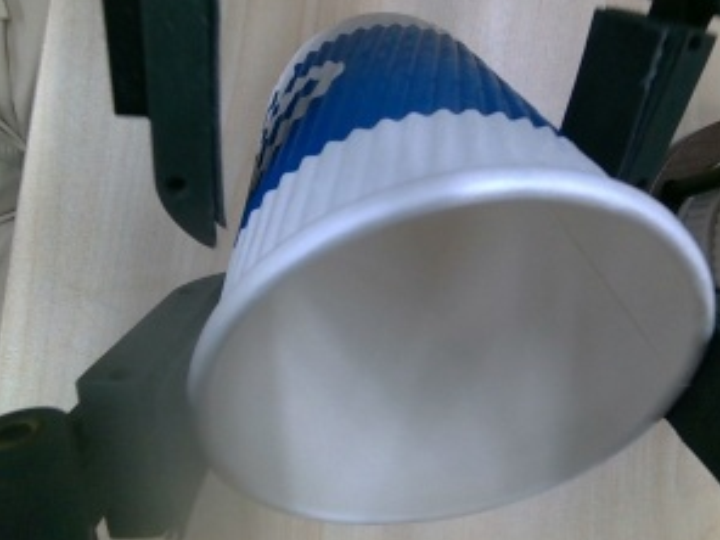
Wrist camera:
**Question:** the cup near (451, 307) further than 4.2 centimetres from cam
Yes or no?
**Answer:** Yes.

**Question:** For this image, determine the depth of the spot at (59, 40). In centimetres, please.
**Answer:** 17.5 centimetres.

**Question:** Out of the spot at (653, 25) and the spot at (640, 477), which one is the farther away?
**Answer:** The spot at (640, 477).

